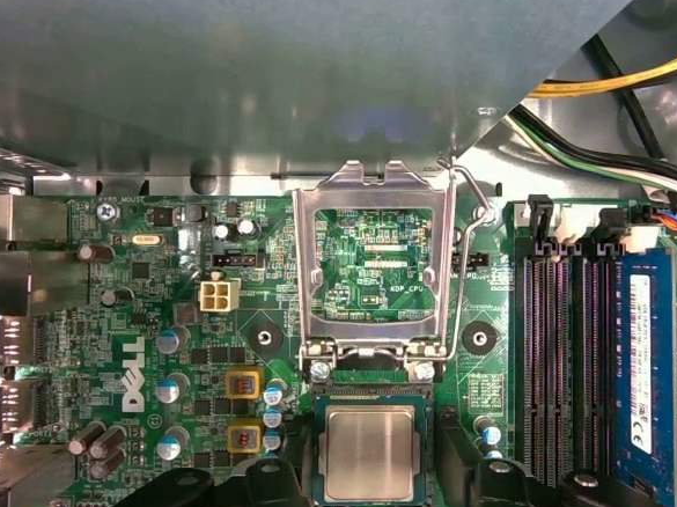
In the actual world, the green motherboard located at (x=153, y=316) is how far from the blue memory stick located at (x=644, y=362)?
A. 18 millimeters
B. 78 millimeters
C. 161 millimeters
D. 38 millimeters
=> C. 161 millimeters
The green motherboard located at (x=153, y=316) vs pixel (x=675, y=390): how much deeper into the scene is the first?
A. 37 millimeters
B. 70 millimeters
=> A. 37 millimeters
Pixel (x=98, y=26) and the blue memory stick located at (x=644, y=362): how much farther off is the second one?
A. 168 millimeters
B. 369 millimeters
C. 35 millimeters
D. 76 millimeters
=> D. 76 millimeters
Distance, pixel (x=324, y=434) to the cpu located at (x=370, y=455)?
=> 17 millimeters
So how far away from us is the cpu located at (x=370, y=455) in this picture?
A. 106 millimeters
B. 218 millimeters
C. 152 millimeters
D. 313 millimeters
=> C. 152 millimeters
